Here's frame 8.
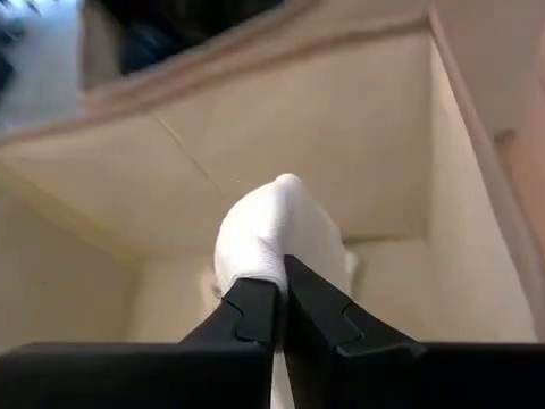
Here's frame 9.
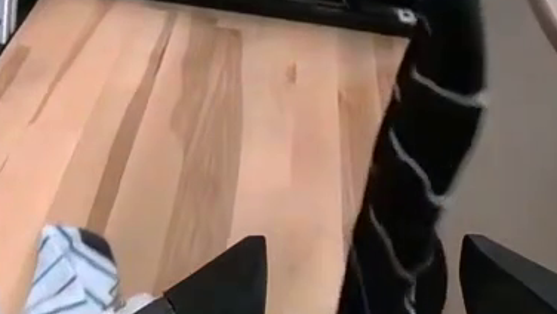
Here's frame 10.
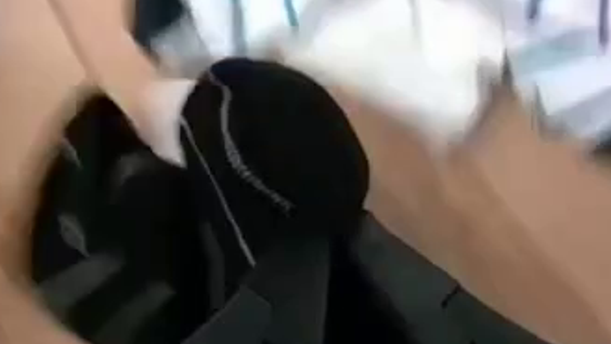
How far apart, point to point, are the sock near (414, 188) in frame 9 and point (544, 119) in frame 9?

about 19.4 centimeters

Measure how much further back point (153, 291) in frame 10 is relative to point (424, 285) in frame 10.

about 9.7 centimeters

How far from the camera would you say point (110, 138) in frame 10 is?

about 19.4 centimeters

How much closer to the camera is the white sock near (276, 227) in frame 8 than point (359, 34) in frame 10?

7.5 centimeters

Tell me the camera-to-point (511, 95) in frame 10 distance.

about 18.6 centimeters

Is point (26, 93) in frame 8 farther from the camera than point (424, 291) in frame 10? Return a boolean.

true

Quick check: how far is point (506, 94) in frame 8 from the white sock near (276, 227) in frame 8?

about 27.4 centimeters

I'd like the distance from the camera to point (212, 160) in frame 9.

about 41.1 centimeters

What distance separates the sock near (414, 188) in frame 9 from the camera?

about 7.7 centimeters

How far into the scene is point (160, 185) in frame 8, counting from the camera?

about 25.7 centimeters

